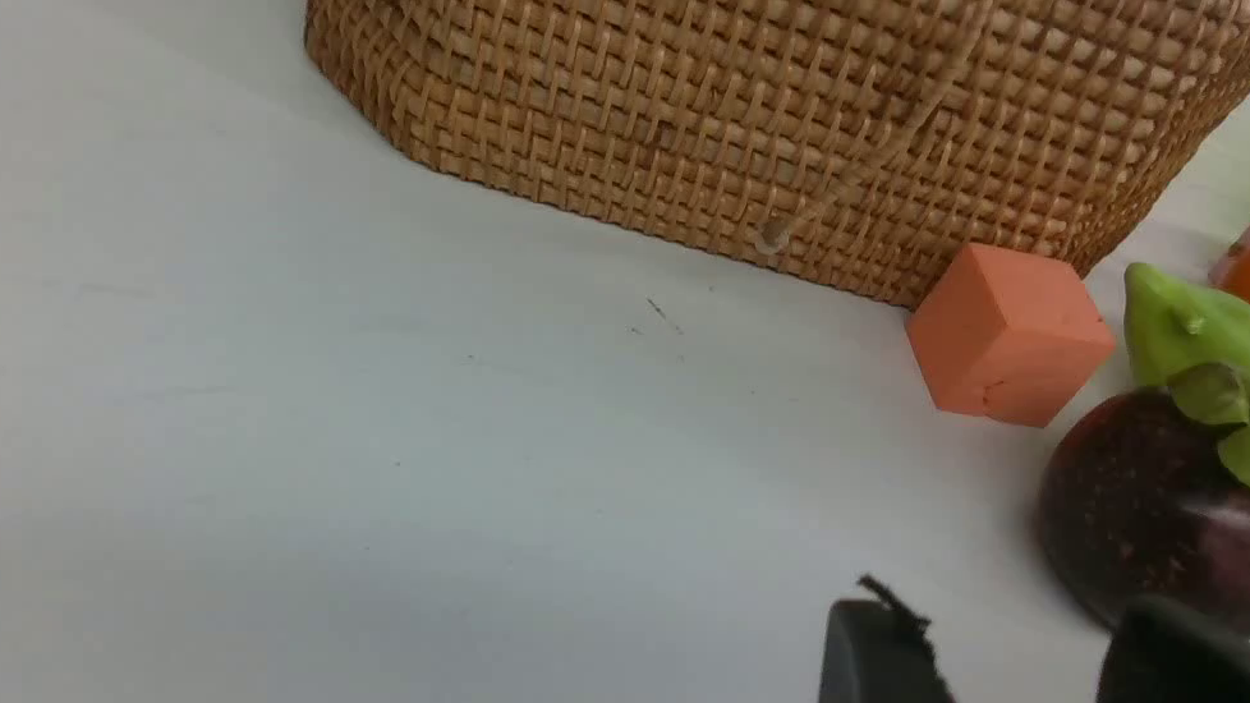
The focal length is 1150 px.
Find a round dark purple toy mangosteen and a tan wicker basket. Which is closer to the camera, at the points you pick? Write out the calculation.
Round dark purple toy mangosteen: pixel (1181, 517), depth ≈ 25.9 cm
Tan wicker basket: pixel (757, 81), depth ≈ 29.3 cm
Depths: 25.9 < 29.3
Closer: round dark purple toy mangosteen
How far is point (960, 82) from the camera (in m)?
0.291
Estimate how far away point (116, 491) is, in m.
0.223
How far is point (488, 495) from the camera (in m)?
0.255
